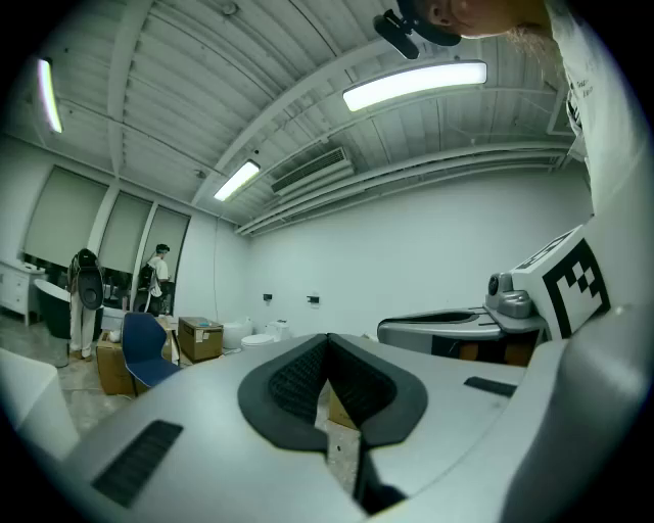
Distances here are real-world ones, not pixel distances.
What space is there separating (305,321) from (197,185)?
3.342 metres

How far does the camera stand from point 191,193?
8.417 ft

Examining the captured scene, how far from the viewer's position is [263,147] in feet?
5.934

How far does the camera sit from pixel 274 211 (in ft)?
9.222

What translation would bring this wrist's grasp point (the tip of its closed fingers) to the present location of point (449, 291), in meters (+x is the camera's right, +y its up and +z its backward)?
(1.417, -0.325, -1.419)

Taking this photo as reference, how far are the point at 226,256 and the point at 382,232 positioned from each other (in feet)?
11.766

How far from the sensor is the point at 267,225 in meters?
3.671

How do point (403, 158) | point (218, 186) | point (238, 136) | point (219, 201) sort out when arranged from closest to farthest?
point (238, 136), point (403, 158), point (218, 186), point (219, 201)

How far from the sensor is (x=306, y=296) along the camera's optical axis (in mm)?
2607

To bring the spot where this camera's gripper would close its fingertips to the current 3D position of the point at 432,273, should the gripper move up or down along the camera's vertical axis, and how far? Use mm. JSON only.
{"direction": "down", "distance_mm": 115}

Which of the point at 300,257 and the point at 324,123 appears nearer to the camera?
the point at 324,123

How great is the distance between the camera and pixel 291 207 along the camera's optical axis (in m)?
2.808

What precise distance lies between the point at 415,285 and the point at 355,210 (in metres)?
1.464

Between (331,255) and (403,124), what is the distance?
2.106 metres

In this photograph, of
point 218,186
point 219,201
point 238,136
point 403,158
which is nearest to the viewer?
point 238,136

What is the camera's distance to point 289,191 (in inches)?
98.58

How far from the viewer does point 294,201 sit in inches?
99.16

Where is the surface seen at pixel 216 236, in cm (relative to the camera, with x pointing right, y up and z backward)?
(-271.9, 56.3, -331.0)

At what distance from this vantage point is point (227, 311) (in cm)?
329.3

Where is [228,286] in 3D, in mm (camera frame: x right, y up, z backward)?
(-2429, -668, -3415)

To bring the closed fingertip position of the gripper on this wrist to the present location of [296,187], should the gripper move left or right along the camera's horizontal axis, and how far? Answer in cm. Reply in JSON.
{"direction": "left", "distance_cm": 50.4}

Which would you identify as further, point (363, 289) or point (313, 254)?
point (313, 254)

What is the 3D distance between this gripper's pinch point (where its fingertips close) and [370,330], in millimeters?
2095

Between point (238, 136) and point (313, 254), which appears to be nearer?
point (238, 136)

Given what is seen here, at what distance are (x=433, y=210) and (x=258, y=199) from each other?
321.9 centimetres

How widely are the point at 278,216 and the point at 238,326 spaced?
237.6 cm

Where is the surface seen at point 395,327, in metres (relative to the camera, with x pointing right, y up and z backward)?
(0.059, -0.058, -0.121)
